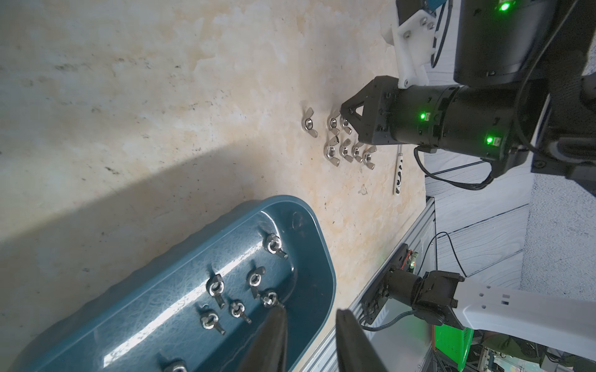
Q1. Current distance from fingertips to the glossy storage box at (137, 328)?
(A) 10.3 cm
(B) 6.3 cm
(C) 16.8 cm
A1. C

